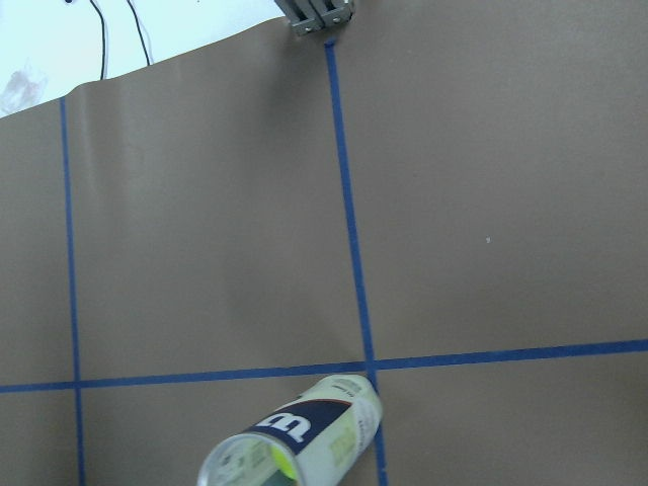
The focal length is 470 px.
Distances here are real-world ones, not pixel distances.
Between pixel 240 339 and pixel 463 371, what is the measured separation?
0.248 metres

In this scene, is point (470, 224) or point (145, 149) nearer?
point (470, 224)

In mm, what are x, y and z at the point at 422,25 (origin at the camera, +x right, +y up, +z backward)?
(103, 226, -488)

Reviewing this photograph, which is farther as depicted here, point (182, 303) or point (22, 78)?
point (22, 78)

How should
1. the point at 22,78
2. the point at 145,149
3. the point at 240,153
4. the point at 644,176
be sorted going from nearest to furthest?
the point at 644,176, the point at 240,153, the point at 145,149, the point at 22,78

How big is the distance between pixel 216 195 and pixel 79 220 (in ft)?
0.715

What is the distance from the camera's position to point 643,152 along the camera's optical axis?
0.413 m

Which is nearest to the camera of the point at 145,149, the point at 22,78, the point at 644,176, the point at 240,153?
the point at 644,176

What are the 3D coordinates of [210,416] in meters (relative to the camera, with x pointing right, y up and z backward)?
(-0.134, -0.206, -0.547)

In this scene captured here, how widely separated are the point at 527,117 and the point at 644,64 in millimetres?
106

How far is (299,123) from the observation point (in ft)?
1.741

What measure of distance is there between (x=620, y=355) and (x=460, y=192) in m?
0.202

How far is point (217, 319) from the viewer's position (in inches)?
21.77

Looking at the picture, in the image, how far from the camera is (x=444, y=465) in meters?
0.453

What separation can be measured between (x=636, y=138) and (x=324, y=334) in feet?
1.149

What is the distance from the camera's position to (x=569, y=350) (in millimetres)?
424

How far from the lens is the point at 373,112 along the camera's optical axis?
0.501 m

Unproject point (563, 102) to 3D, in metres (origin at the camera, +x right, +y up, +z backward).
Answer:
(0.224, 0.130, -0.437)

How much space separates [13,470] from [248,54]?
65.2cm

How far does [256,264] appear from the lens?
0.540m

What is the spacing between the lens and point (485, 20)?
1.529ft

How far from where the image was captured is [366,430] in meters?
0.413
